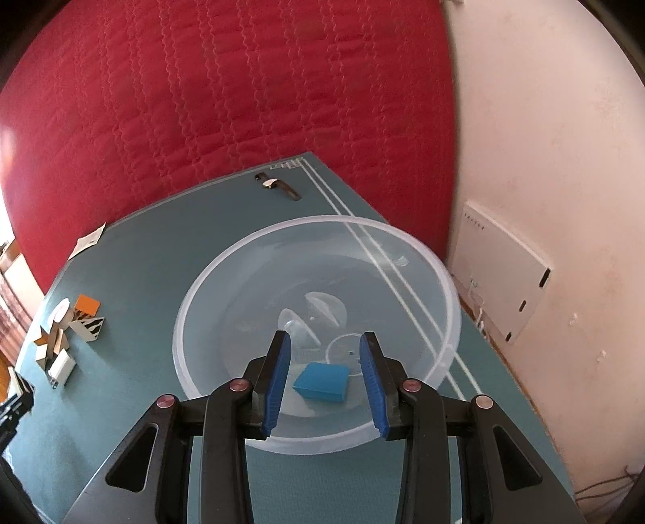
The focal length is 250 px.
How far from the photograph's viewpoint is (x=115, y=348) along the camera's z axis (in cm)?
20.6

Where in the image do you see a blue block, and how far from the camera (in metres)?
[323,382], 0.152 metres

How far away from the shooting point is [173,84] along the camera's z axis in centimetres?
39.0

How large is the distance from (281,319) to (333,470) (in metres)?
0.13

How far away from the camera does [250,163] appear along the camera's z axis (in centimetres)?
57.9

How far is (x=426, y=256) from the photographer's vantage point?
0.20 metres

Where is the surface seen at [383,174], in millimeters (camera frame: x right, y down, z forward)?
(179, -291, 682)

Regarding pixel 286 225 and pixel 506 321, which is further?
pixel 506 321

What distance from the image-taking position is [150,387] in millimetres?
170

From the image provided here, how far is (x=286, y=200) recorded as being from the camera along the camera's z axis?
0.40m

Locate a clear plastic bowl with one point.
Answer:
(419, 250)

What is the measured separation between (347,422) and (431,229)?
86.3 cm

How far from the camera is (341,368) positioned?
6.34 inches

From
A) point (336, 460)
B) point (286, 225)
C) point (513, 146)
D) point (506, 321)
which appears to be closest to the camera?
point (336, 460)

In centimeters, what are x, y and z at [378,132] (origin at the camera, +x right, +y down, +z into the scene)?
(15.6, -38.9, 60.1)

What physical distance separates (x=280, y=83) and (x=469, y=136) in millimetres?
601

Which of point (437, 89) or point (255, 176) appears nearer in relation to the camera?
point (255, 176)

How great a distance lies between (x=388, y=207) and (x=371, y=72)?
423 millimetres

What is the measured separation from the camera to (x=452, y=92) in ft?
1.81
